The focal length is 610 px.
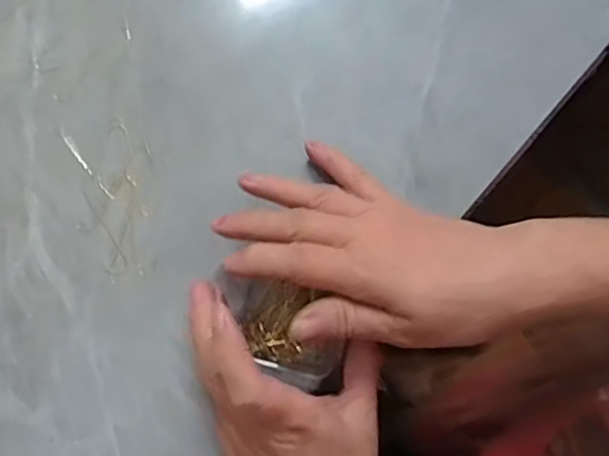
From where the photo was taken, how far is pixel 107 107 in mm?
387

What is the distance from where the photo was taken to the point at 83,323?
370mm

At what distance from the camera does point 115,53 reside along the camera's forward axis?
0.390 meters

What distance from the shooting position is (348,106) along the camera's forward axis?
382mm

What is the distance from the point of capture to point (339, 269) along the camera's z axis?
303 millimetres

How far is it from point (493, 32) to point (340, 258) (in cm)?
19.8

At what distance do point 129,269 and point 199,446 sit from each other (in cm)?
11.0

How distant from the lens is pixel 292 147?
0.377m

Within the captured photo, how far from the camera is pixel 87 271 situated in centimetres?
37.3

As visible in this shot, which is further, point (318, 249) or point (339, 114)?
point (339, 114)

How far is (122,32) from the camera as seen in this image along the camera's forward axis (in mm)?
391

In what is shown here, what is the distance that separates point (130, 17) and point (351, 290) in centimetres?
23.5

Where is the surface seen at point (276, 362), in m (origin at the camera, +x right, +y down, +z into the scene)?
(-0.015, 0.075, 0.350)

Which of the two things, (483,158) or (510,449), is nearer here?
(510,449)

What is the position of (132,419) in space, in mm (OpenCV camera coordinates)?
(-99, 109, 364)

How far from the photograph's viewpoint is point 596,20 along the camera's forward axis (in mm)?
392

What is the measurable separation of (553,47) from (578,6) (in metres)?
0.035

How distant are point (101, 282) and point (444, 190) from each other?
0.215 metres

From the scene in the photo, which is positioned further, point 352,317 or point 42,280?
point 42,280

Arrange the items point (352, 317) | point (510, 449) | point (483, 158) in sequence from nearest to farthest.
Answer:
point (352, 317), point (510, 449), point (483, 158)

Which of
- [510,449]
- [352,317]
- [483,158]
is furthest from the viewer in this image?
[483,158]

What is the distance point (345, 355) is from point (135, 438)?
5.14 inches

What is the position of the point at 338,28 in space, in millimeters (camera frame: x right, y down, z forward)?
(22, -130, 385)
